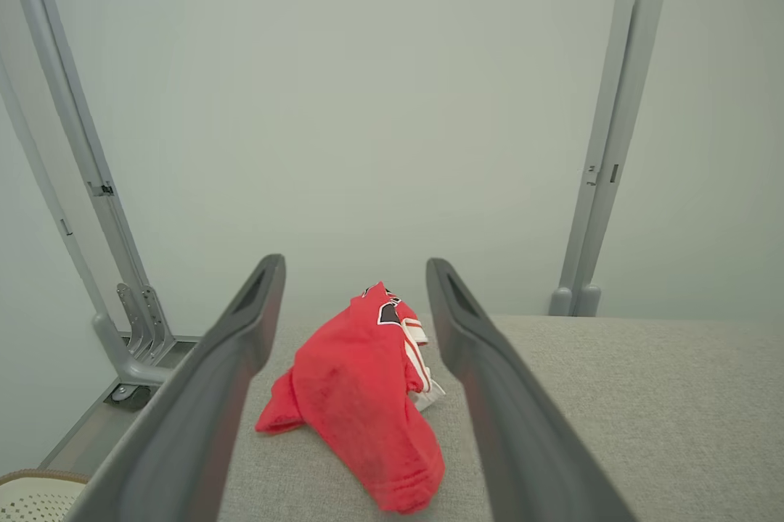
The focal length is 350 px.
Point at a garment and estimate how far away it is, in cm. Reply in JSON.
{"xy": [359, 406], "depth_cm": 26.5}
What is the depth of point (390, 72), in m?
0.49
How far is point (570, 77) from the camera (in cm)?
49.9
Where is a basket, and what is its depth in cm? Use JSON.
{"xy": [19, 502], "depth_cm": 49.2}
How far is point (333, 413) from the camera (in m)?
0.29
